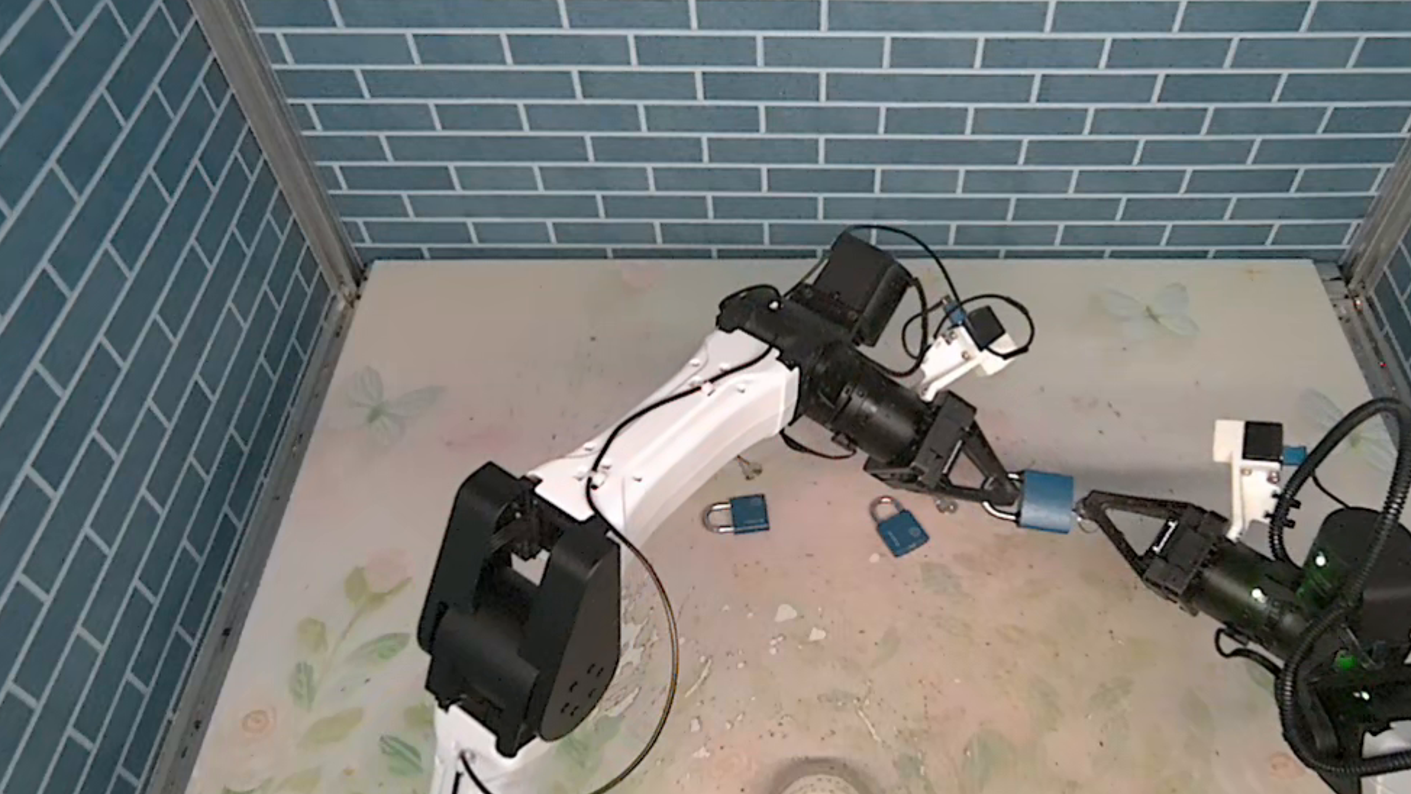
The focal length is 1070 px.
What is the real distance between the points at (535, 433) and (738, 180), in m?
0.349
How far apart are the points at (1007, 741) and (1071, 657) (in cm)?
9.9
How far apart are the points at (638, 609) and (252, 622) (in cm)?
34.8
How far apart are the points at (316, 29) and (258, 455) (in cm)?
43.2
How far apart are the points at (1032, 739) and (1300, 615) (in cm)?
27.7
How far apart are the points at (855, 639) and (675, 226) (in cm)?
53.1
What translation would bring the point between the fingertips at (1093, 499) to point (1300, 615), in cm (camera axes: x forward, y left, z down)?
-11.0, -10.8, 6.3
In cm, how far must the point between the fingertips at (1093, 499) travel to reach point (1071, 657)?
19.9
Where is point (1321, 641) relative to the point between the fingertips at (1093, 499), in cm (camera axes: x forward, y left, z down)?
-16.2, -9.8, 6.7
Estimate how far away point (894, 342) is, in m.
0.795
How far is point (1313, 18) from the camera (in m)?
1.030
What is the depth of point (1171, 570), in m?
0.723
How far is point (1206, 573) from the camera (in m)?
0.738
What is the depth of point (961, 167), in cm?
116.2
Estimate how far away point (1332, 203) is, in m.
1.208
